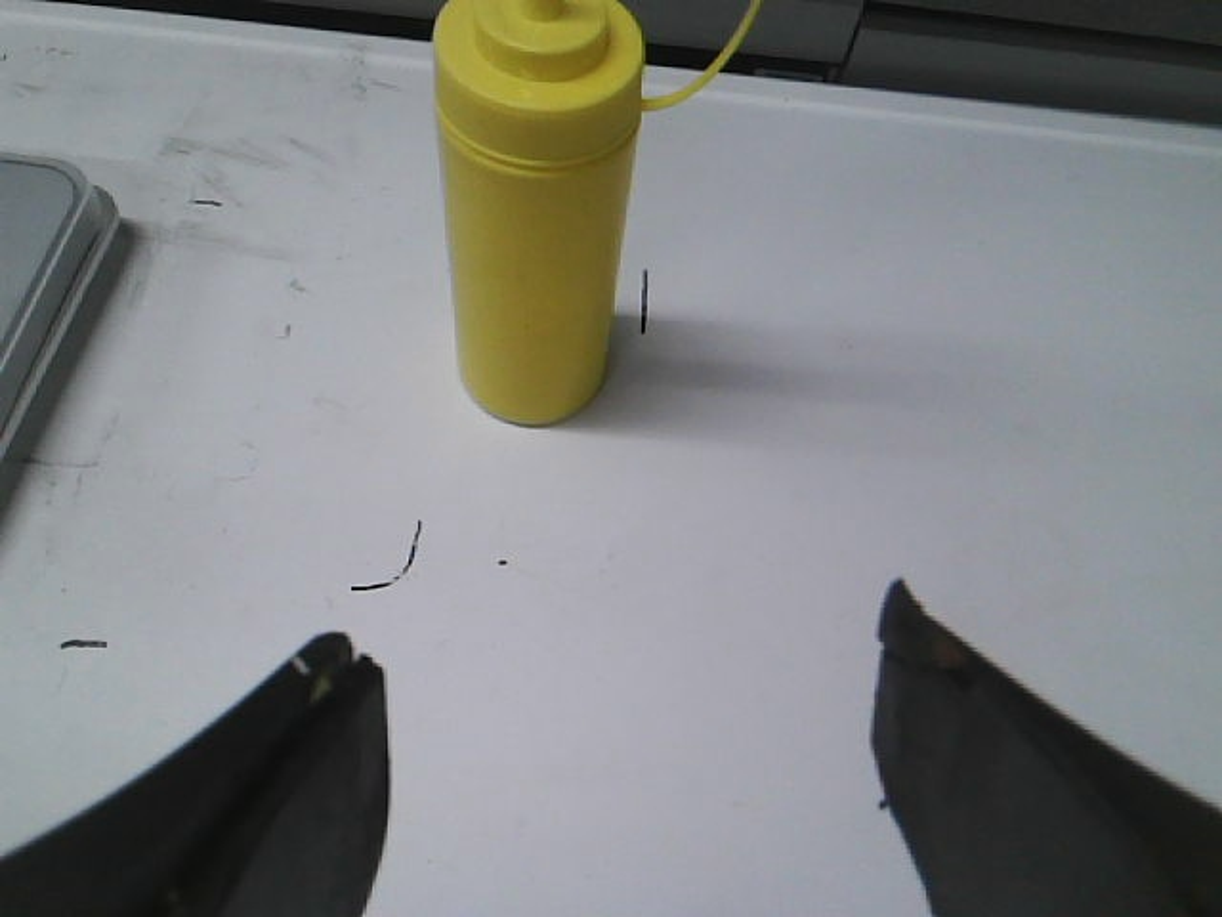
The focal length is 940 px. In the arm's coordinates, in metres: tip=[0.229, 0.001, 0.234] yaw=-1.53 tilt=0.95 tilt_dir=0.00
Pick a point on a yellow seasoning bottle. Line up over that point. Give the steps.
Yellow seasoning bottle: pixel (537, 86)
Where the gripper would land: below the picture
Gap right in the picture: about -0.019 m
Gap up in the picture: about 0.184 m
Picture right, in the arm's axes = (cos(yaw), sin(yaw)) = (cos(-1.53), sin(-1.53)) = (0.041, -0.999)
Picture up, in the arm's axes = (-sin(yaw), cos(yaw)) = (0.999, 0.041)
Move = gap right * picture right + gap up * picture up = -0.019 * (0.041, -0.999) + 0.184 * (0.999, 0.041) = (0.183, 0.027) m
Target = tip + move = (0.229, 0.001) + (0.183, 0.027) = (0.412, 0.028) m
Distance to move = sqrt(0.183^2 + 0.027^2) = 0.185 m
Lined up to begin with (within 0.02 m)? 0.185 >= 0.02, so no
